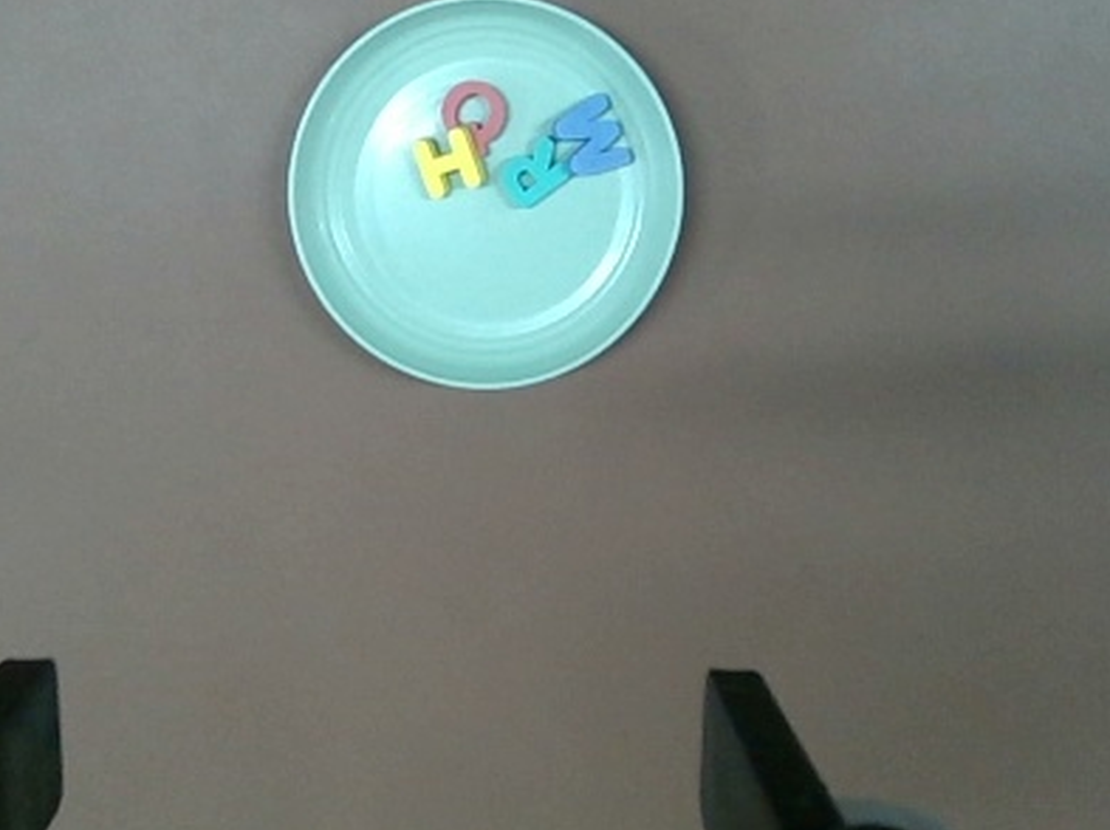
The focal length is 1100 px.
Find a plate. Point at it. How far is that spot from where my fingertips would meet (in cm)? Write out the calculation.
Where the fingertips would meet: pixel (383, 724), depth ≈ 16.4 cm
Plate: pixel (495, 278), depth ≈ 57.9 cm
Ahead = object depth − fingertip depth = 57.9 − 16.4 = 41.5 cm
Right of the fingertips ≈ 3.3 cm
Down from the fingertips ≈ -8.0 cm
Straight-line distance = √(ahead² + right² + down²) = √(41.5² + 3.3² + (-8.0)²) = 42.4 cm
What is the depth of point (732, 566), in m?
0.603
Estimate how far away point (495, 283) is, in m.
0.579
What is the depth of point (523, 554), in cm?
61.1
